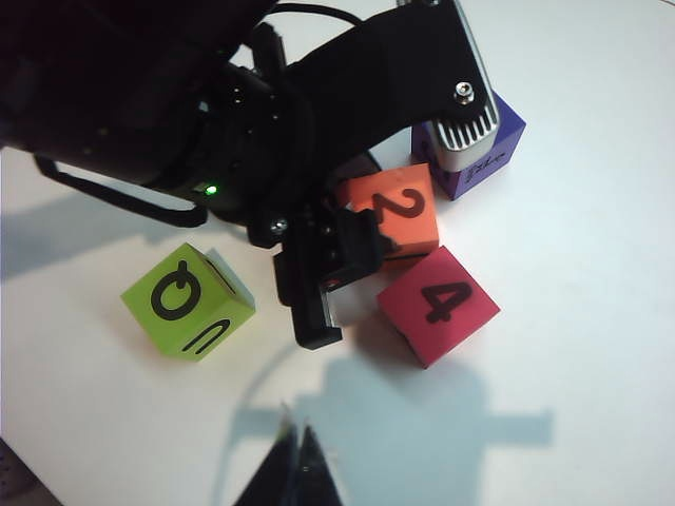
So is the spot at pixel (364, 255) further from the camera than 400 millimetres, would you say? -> no
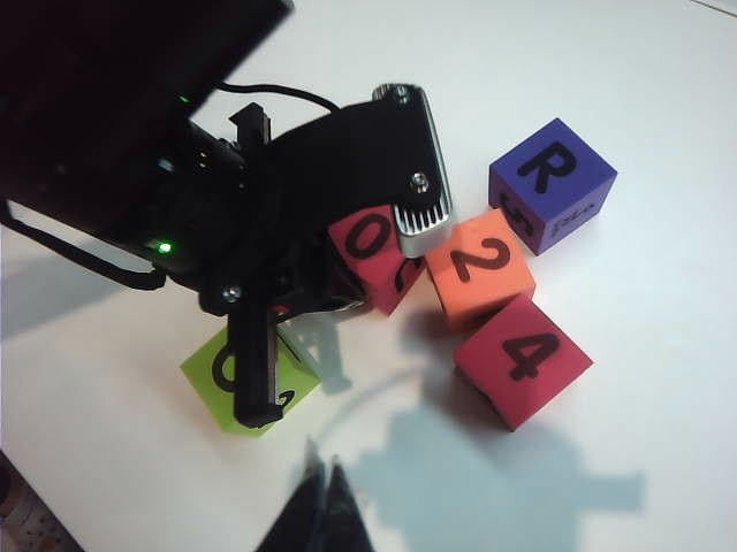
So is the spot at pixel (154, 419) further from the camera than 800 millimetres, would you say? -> no
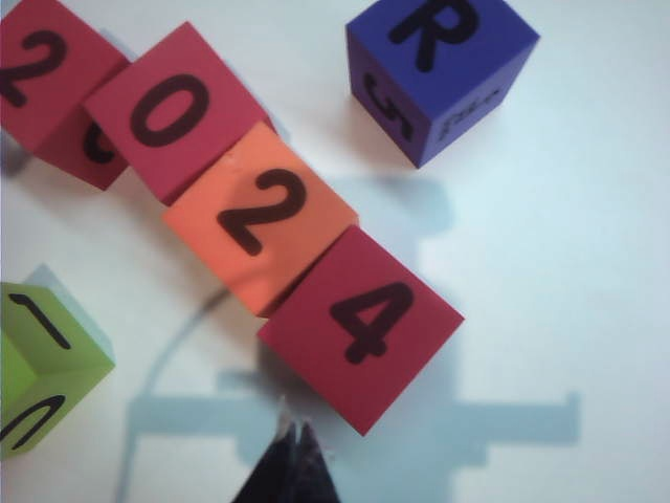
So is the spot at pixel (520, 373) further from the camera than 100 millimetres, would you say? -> yes
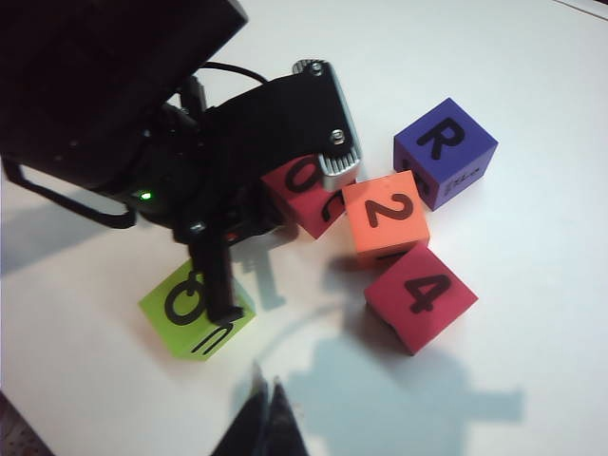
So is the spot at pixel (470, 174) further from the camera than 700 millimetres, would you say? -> no
